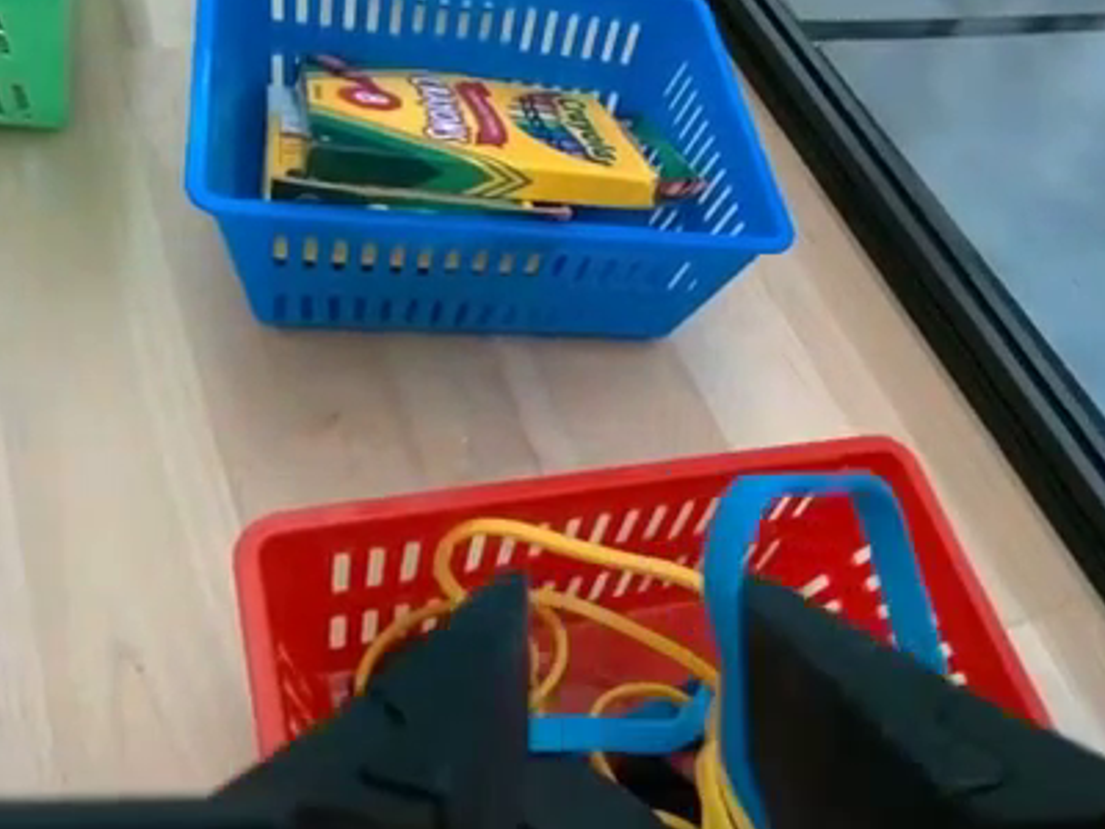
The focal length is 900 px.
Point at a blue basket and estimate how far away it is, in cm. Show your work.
Pixel: (349, 269)
Opposite edges: (189, 151), (761, 151)
Apparent span = 761 - 189 = 572 px
Real span ≈ 15.4 cm
Distance = focal length · real span / apparent span = 900 · 15.4 / 572 = 24.2 cm
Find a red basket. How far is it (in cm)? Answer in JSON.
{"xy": [330, 559], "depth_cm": 17.3}
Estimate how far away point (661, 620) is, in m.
0.233
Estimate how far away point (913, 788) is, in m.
0.064
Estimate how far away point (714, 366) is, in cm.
28.8
